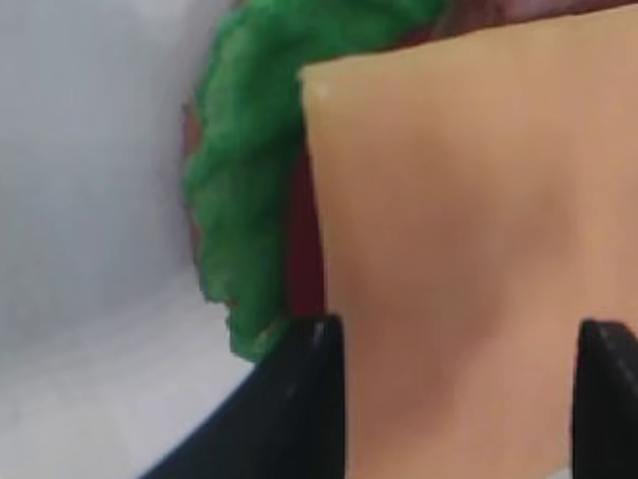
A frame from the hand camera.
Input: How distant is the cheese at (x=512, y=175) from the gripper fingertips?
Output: Estimated at 0.034 meters.
